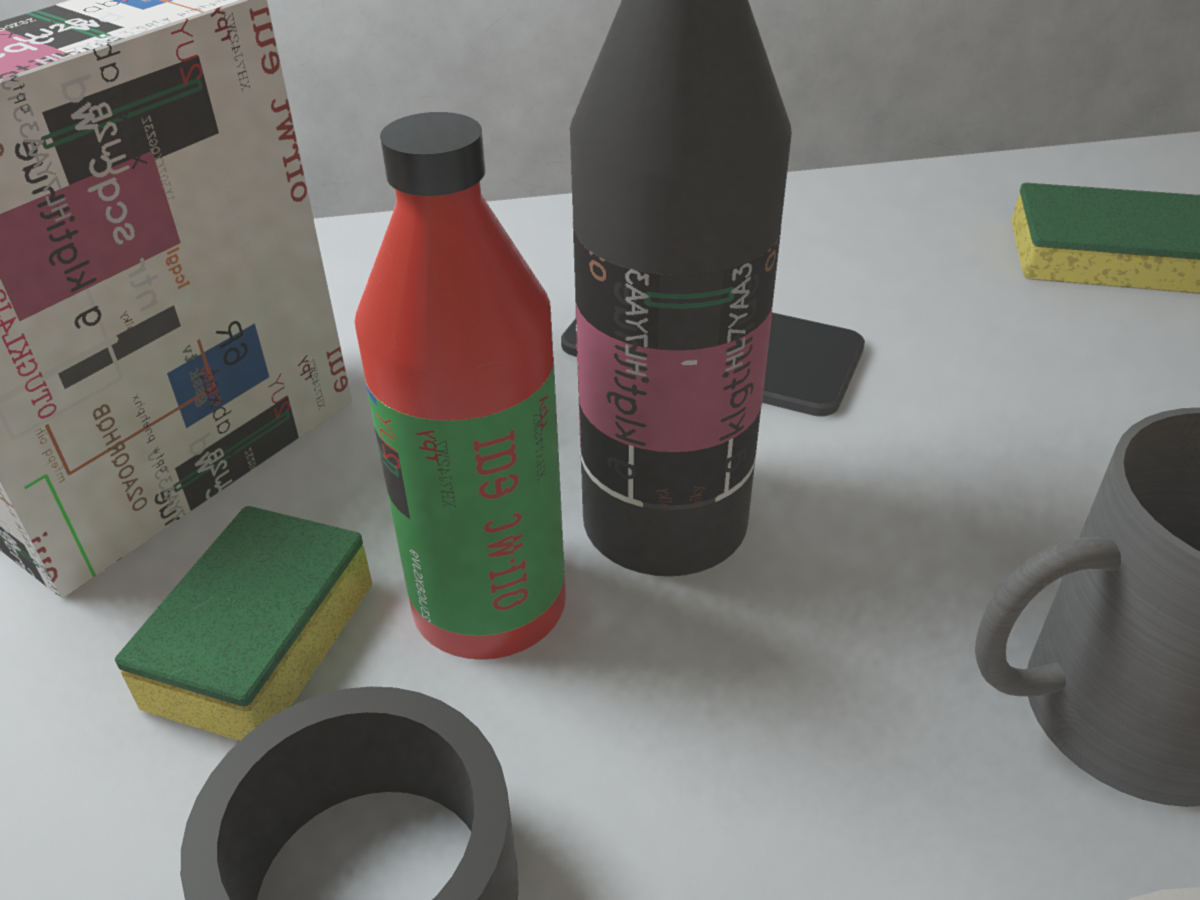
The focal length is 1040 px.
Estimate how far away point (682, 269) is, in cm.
35.1
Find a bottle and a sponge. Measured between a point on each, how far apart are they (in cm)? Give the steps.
Bottle: at (463, 400), depth ≈ 33.2 cm
Sponge: at (247, 623), depth ≈ 39.2 cm
Difference in the image plane ≈ 12.1 cm
Depth difference = 39.2 - 33.2 = 6.0 cm
Distance = √(difference in the image plane² + depth difference²) = √(12.1² + 6.0²) = 13.5 cm
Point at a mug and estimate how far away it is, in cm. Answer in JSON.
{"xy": [1119, 622], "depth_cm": 33.6}
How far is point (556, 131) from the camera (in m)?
0.993
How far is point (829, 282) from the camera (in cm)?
63.0
